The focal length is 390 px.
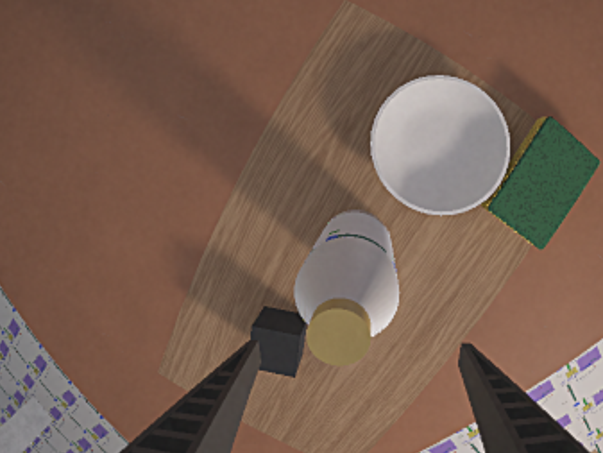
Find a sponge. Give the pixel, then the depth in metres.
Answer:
[543, 181], 0.276 metres

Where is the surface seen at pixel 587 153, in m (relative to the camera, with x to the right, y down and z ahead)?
(0.239, -0.072, 0.262)

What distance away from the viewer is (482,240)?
0.320 m

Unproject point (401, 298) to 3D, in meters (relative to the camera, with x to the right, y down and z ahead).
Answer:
(0.093, 0.066, 0.345)

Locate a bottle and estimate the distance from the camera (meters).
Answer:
(351, 282), 0.194 meters

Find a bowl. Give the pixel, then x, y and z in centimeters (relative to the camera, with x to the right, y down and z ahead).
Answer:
[441,145], at (11.6, -7.1, 30.8)

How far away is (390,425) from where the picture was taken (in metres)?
0.376

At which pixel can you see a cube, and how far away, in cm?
(280, 341), 32.7 cm

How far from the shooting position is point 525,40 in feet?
0.911

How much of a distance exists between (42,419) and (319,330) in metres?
1.972

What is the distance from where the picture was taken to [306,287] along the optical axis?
21.0 cm

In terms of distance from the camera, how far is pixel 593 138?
281mm

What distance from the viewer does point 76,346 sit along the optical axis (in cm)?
43.5

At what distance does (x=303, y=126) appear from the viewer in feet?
1.085

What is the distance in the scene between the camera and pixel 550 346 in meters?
0.326
